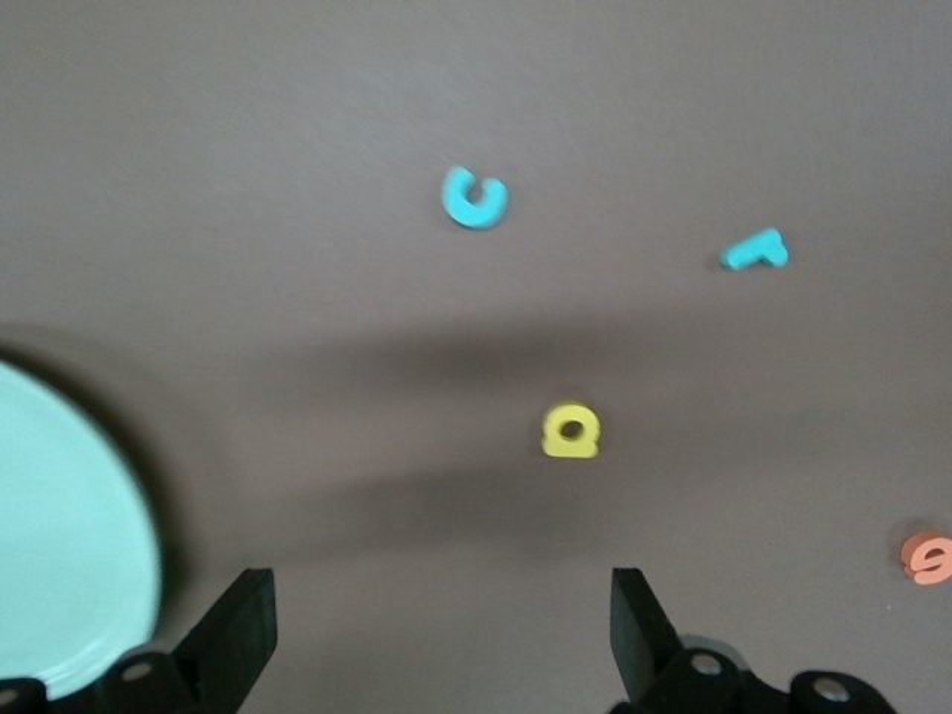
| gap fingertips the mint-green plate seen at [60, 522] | 20.4 cm. |
